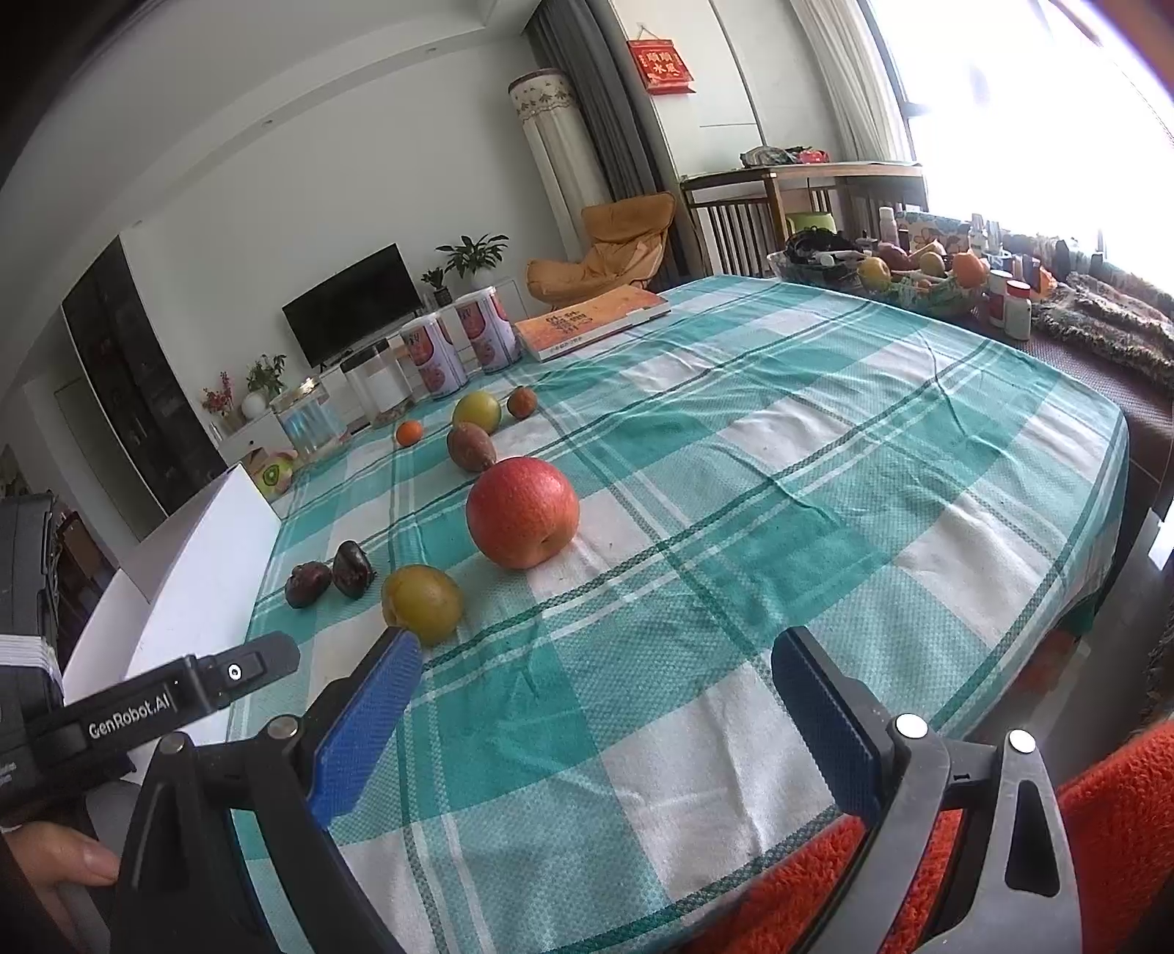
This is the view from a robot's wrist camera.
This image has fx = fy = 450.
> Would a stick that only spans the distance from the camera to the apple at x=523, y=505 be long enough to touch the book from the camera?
No
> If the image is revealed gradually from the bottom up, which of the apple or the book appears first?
The apple
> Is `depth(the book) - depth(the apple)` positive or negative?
Positive
